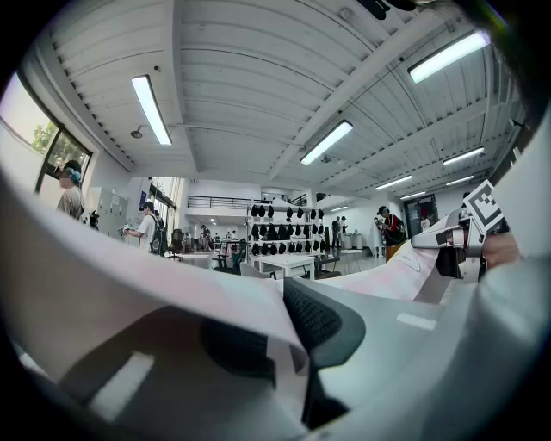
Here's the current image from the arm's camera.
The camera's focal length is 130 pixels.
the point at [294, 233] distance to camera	309 cm
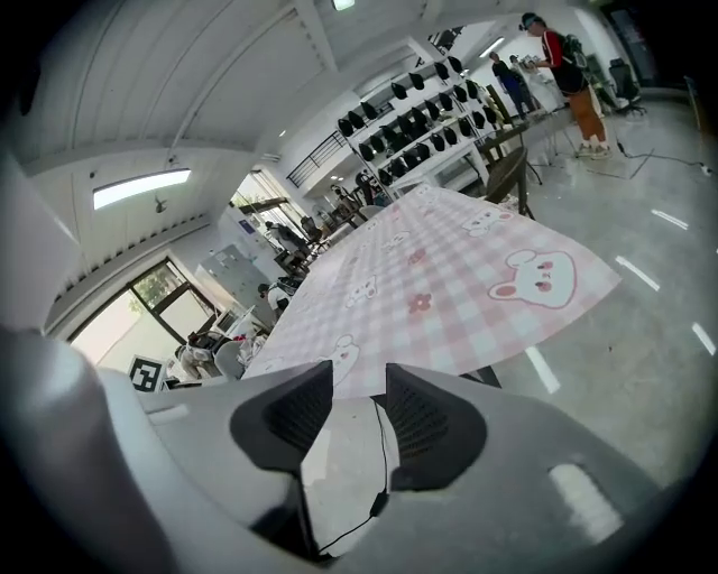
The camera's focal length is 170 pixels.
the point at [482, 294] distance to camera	17 cm
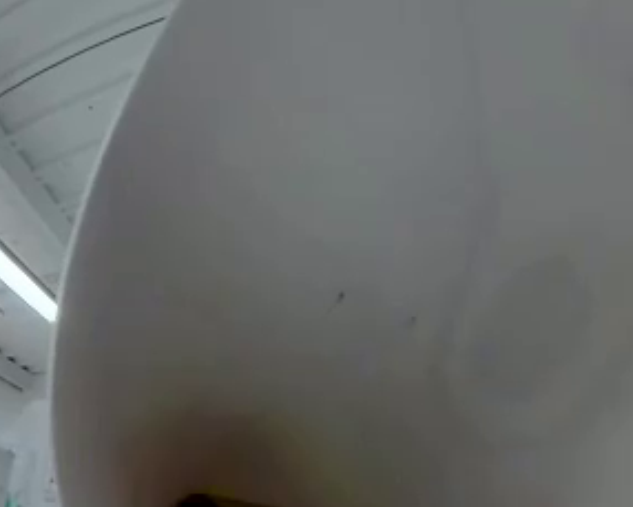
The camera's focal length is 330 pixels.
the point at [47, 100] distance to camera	114 cm
